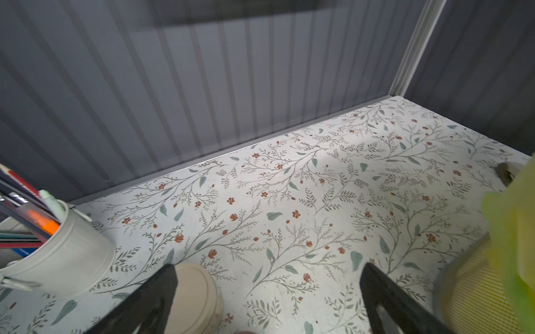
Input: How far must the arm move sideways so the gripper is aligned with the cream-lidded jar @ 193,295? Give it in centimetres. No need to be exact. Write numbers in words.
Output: left nine centimetres
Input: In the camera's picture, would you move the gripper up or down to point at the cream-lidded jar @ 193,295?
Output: down
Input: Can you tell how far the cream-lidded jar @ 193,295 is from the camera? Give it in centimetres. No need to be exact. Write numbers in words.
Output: twenty-three centimetres
